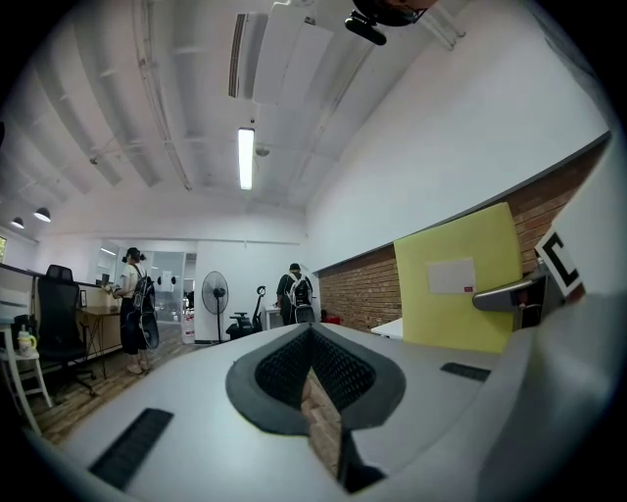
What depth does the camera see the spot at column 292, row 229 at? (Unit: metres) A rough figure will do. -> The depth is 3.6 metres.
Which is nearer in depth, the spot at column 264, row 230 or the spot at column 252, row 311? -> Going with the spot at column 252, row 311.
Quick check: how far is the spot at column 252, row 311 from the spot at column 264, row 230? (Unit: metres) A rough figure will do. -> I'd say 1.8 metres.
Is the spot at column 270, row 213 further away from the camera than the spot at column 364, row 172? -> yes
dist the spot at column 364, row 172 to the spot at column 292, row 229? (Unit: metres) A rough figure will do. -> Straight line: 2.3 metres.
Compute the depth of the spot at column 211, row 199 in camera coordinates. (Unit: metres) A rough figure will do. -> Depth: 3.0 metres.
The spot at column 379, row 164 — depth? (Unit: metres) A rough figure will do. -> 1.4 metres.
